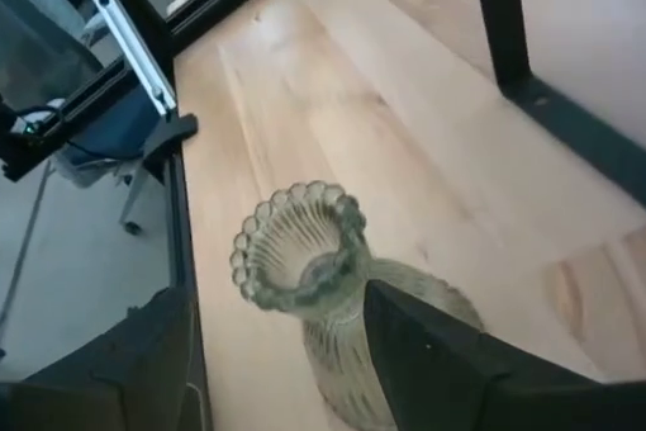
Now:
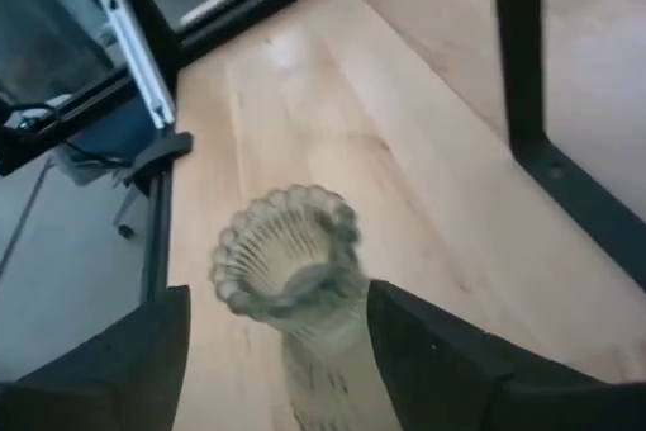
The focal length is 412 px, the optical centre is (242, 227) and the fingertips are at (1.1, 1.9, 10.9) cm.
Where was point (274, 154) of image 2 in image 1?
[277, 123]
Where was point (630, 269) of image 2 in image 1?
[615, 176]
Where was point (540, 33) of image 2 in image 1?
out of view
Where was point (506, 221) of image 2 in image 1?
[500, 152]
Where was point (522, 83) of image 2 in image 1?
[503, 23]
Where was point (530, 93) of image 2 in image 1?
[511, 31]
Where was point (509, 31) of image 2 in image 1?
out of view
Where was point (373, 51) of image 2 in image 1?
[359, 14]
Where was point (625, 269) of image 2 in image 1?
[610, 177]
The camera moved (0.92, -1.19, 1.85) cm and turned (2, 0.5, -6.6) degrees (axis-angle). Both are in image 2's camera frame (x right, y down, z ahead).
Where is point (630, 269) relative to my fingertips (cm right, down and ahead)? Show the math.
In image 1: (615, 176)
Lens distortion: small
With the camera's turn undone = (615, 176) rotated by (-2, -0.5, 6.6) degrees = (610, 233)
Parallax in y = 233 - 269 = -36 px
Pixels from centre = 233 - 227 = 6 px
Depth = (focal length · move down - pixels from centre · move ahead) / parallax = (412 · (-1.19) - 6 · 1.85) / (-36) = (-490.28 - 11.1) / (-36) = -501.38 / (-36) = 13.9 cm
Right of the camera ≈ 13.3 cm
Down from the camera ≈ 1.4 cm
From the fingertips = (right, down, depth) - fingertips = (13.3, 1.4, 13.9) - (1.1, 1.9, 10.9) = (12.2, -0.5, 3.0) cm
Would closing now pinch that exact spot? no
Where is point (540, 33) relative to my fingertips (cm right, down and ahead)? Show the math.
In image 1: out of view, so can't triangulate
Depth ≈ 14.8 cm
Right of the camera ≈ 10.9 cm
Down from the camera ≈ -7.1 cm
From the fingertips = (right, down, depth) - fingertips = (10.9, -7.1, 14.8) - (1.1, 1.9, 10.9) = (9.8, -9.0, 3.9) cm
Would closing now pinch that exact spot? no
